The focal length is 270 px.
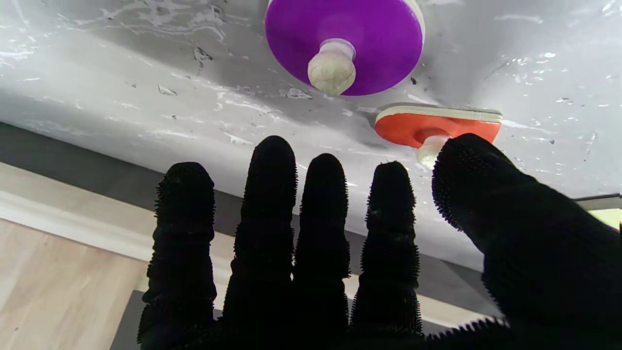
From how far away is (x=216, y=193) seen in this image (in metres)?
0.386

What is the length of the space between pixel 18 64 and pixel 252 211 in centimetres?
17.8

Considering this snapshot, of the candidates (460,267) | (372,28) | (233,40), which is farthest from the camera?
(460,267)

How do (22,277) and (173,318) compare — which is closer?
(173,318)

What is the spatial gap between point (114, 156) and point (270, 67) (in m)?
0.346

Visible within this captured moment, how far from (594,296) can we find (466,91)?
0.062 m

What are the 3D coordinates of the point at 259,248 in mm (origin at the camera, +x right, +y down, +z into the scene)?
(-14, 22, 82)

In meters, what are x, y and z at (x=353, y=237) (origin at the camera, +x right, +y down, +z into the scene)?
(0.076, 0.097, 0.433)

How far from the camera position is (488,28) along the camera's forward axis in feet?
0.199

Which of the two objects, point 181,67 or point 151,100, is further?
point 151,100

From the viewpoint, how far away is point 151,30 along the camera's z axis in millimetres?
92

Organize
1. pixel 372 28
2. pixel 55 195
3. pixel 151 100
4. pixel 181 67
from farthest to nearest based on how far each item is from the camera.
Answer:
pixel 55 195 > pixel 151 100 > pixel 181 67 > pixel 372 28

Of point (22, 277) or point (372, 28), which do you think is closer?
point (372, 28)

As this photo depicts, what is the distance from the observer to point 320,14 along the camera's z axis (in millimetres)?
65

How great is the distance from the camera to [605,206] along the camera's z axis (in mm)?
120

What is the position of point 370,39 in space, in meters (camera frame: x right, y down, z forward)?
(0.016, -0.036, 0.068)

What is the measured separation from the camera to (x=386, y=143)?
0.412ft

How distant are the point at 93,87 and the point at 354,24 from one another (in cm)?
16.2

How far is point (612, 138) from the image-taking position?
0.271 ft

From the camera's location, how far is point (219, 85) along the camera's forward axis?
0.377ft

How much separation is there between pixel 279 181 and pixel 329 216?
0.022m

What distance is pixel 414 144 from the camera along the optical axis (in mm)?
111

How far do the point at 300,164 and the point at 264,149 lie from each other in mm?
99
